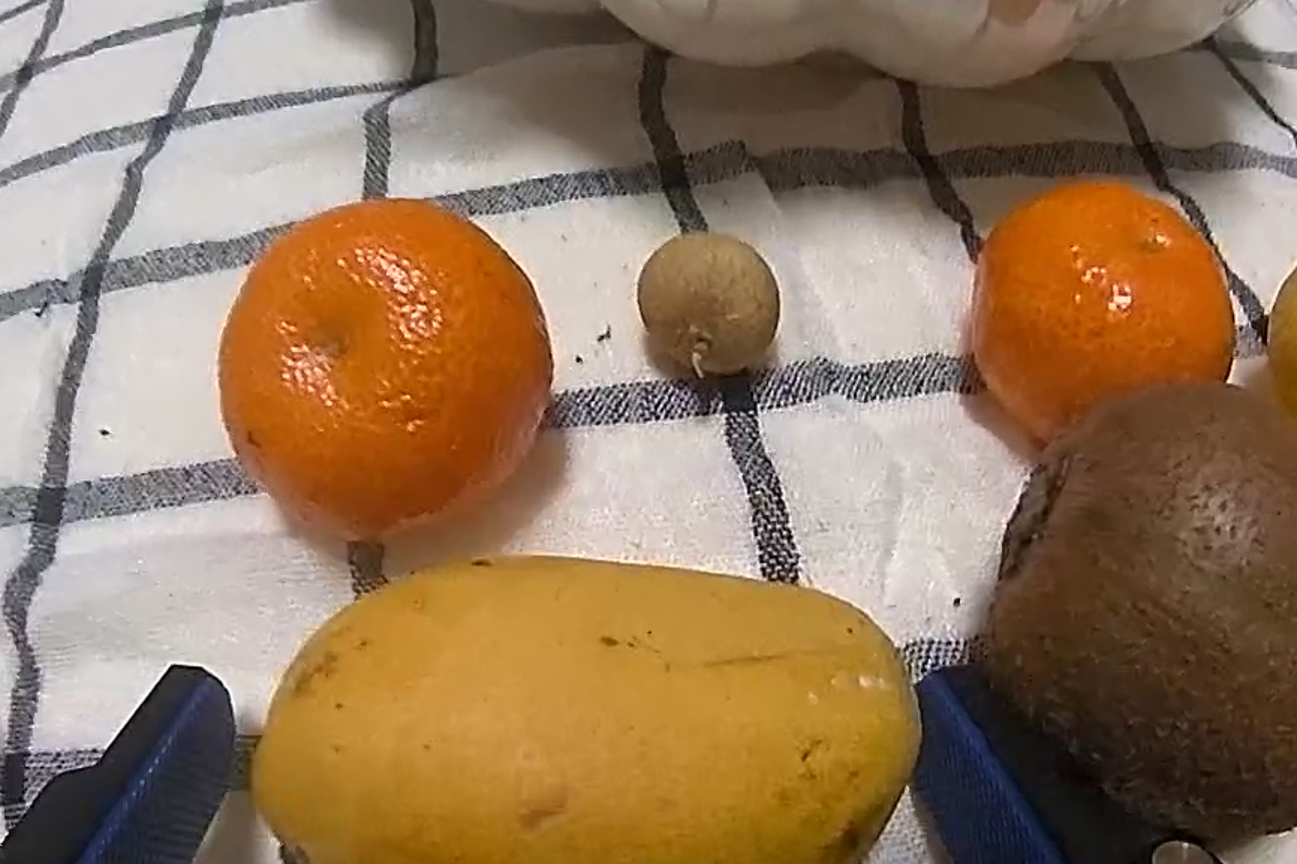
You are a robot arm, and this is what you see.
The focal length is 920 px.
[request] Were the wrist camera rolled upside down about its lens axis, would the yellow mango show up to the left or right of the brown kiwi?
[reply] right
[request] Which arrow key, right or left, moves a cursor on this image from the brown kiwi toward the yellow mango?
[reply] left
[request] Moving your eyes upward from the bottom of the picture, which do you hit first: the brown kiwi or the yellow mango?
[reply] the yellow mango
